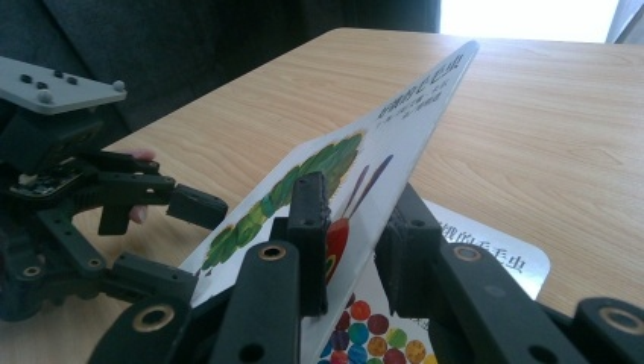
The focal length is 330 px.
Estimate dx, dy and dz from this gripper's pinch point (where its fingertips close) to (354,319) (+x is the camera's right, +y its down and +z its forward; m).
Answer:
(0.008, 0.064, 0.055)

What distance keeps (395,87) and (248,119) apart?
0.180m

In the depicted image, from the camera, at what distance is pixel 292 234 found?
3.01 inches

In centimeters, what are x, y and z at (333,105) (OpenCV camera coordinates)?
(1.4, -8.8, 38.2)

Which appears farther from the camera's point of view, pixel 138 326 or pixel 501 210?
pixel 501 210

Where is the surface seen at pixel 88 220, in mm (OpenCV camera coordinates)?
(-218, 37, 307)

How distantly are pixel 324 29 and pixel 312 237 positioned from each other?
4.970ft

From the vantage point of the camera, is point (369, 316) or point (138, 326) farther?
point (369, 316)

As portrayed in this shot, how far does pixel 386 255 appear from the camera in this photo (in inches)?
3.27

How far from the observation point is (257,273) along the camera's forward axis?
64mm

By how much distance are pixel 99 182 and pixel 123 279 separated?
0.076 m

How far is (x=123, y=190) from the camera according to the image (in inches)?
8.39

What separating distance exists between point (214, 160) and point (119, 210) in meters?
0.132

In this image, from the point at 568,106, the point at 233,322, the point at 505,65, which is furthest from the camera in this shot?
the point at 505,65

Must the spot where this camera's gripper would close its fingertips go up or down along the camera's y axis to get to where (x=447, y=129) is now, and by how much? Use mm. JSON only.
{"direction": "up", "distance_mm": 54}

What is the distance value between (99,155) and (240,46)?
109.2 centimetres

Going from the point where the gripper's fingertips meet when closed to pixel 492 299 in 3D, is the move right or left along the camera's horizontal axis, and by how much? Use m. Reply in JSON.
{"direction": "right", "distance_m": 0.021}

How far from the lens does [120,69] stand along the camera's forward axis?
963mm

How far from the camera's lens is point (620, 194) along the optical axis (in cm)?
20.8

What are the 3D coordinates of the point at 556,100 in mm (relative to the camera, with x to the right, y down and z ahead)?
(215, -74, 299)

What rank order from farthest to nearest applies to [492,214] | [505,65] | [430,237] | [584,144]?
[505,65] > [584,144] > [492,214] > [430,237]

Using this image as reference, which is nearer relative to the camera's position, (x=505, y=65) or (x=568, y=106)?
(x=568, y=106)

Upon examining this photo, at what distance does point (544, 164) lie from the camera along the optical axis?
241 mm

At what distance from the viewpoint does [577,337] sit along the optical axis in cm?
5.5

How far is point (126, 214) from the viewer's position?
0.226 meters

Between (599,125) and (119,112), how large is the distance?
44.52 inches

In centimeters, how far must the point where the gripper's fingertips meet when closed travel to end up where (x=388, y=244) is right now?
3.3
